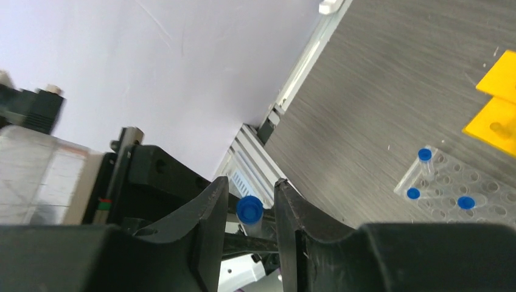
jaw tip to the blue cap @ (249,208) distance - 2.9 cm.
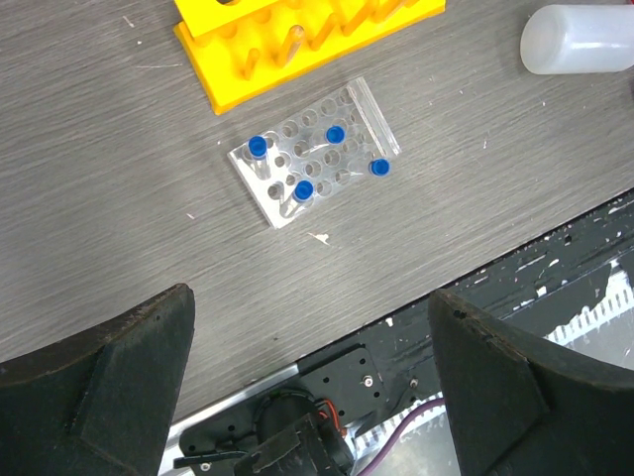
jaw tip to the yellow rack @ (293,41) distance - 21.9 cm.
